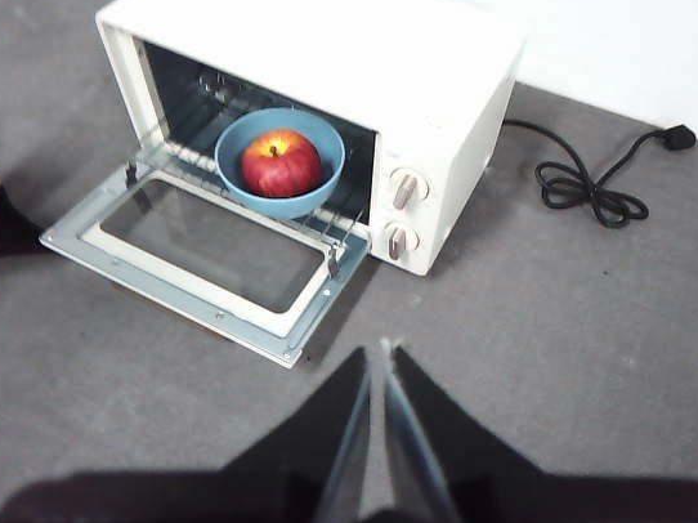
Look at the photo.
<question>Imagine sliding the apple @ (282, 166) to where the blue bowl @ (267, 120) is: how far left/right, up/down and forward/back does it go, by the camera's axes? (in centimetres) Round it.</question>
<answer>2 left / 5 up / 4 forward</answer>
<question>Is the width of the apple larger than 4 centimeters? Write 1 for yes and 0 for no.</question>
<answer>1</answer>
